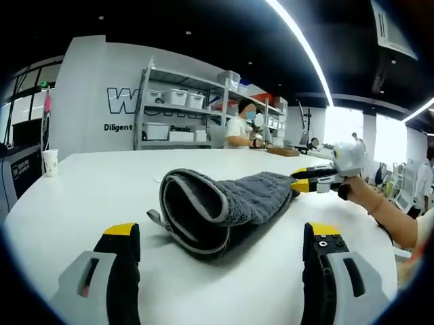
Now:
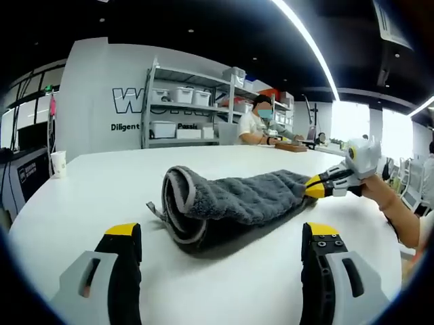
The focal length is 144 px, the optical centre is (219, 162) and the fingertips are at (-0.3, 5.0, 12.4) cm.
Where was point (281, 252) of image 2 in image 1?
[275, 252]
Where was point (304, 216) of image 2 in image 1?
[294, 215]
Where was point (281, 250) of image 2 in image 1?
[276, 250]
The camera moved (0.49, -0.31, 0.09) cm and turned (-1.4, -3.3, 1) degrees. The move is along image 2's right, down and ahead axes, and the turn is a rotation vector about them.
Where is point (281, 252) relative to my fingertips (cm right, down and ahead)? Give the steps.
Same point in image 1: (275, 252)
Lens distortion: too large to triangulate
Depth by eye ≈ 14.7 cm
Right of the camera ≈ 7.9 cm
Down from the camera ≈ 11.6 cm
Offset = (right, down, depth) − fingertips = (7.9, 11.6, 14.7) − (-0.3, 5.0, 12.4) = (8.2, 6.6, 2.3) cm
Between the fingers? no
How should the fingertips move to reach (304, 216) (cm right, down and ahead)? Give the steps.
Same point in image 1: (294, 215)
Lens distortion: too large to triangulate
Depth by eye ≈ 22.6 cm
Right of the camera ≈ 16.1 cm
Down from the camera ≈ 10.3 cm
Offset = (right, down, depth) − fingertips = (16.1, 10.3, 22.6) − (-0.3, 5.0, 12.4) = (16.4, 5.3, 10.2) cm
Between the fingers? no
